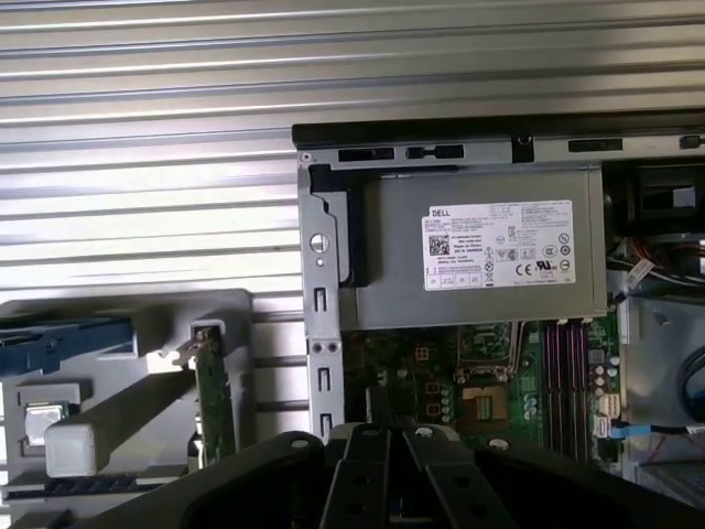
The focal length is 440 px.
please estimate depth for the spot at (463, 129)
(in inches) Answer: 8.2 inches.
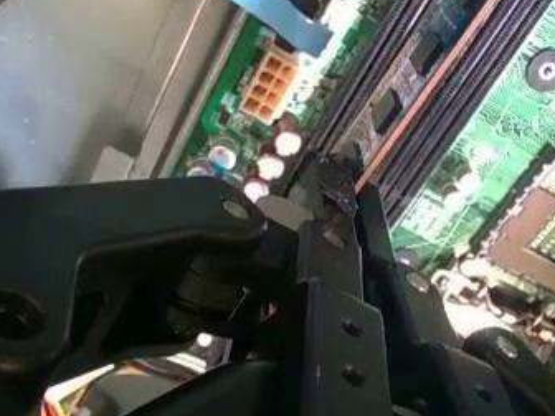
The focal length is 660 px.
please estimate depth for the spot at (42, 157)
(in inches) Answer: 8.7 inches.
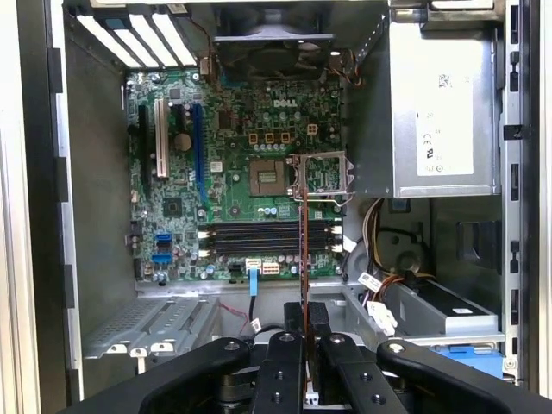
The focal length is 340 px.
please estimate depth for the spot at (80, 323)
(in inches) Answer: 10.2 inches.
